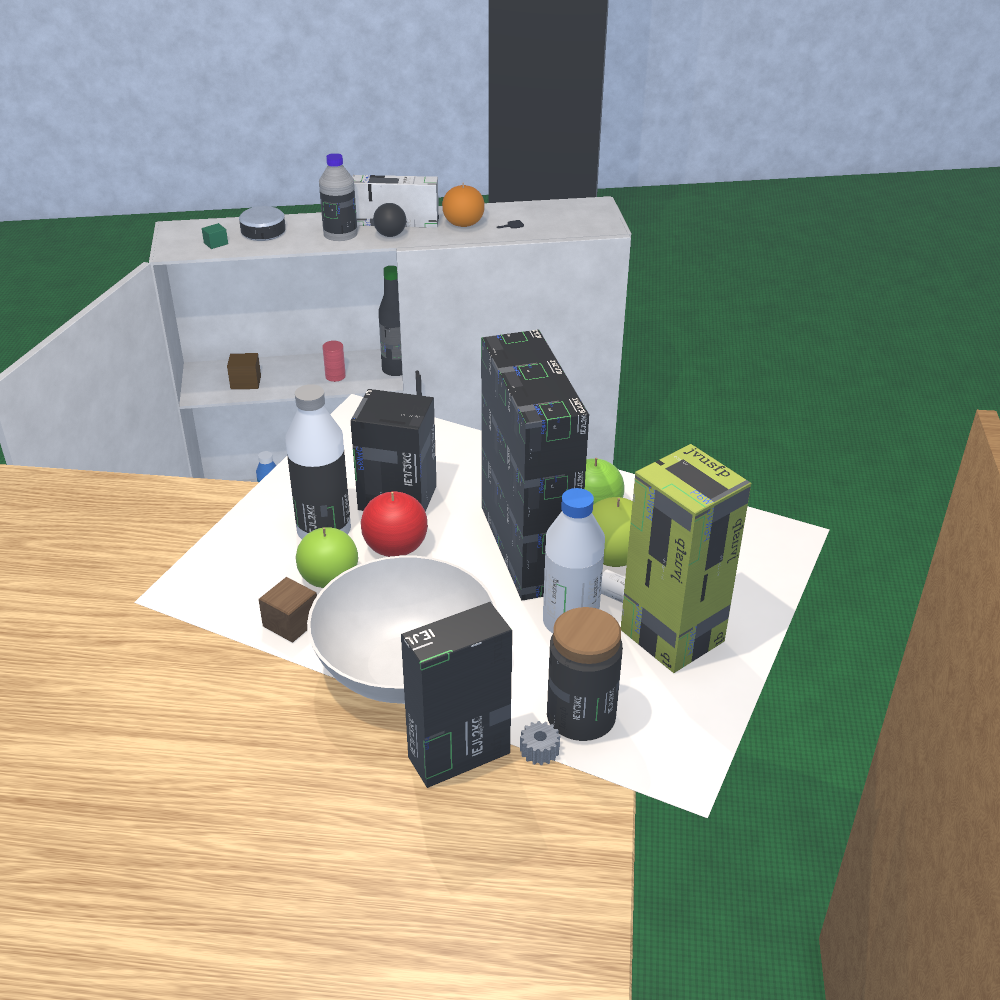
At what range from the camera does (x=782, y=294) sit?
350.1cm

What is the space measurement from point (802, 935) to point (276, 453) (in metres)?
1.511

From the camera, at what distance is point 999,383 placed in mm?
3145

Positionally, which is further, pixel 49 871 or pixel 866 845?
pixel 866 845

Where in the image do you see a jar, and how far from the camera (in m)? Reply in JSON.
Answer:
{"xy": [584, 673], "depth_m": 1.074}

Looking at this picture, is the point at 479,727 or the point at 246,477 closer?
the point at 479,727

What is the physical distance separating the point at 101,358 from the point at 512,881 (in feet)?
4.864

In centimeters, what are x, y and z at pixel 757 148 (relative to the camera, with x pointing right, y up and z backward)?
(84.5, 115.3, -404.3)

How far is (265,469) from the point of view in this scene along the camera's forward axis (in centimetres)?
264.8

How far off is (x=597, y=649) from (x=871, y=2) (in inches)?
132.59

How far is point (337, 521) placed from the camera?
52.75 inches

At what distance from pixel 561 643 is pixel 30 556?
623mm

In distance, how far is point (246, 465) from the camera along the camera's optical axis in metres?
2.775

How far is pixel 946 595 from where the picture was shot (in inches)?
53.39

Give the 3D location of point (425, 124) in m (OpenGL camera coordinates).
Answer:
(-0.232, 1.168, -3.833)

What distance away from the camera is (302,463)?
128.4cm

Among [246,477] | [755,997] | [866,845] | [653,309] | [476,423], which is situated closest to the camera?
[866,845]

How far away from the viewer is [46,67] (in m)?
3.567
